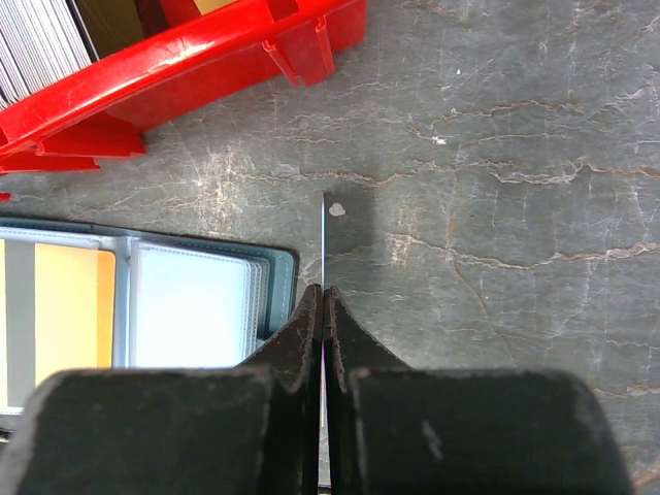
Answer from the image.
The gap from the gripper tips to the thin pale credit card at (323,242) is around 5 cm.
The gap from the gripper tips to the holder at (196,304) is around 7 cm.
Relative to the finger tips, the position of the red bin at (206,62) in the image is higher.
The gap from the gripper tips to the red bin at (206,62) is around 9 cm.
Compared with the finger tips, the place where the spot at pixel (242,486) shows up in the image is lower.
